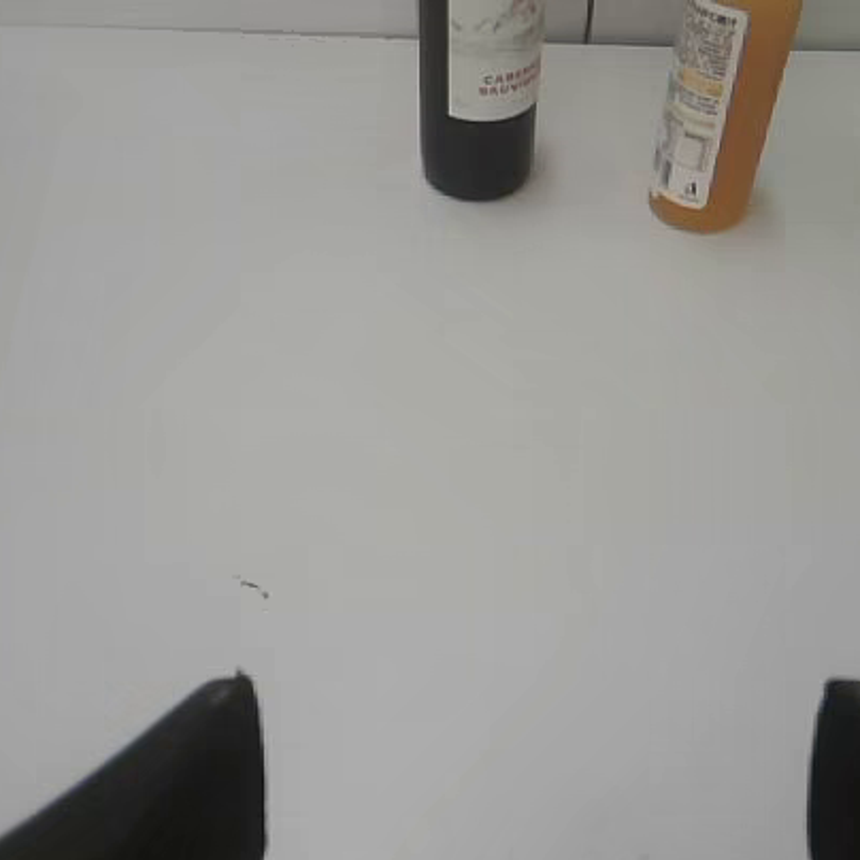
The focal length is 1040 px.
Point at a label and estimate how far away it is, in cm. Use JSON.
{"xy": [709, 47], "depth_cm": 45.5}
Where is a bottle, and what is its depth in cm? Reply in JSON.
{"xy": [477, 43], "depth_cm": 46.8}
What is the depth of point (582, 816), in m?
0.332
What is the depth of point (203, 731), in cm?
10.3
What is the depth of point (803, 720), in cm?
35.6
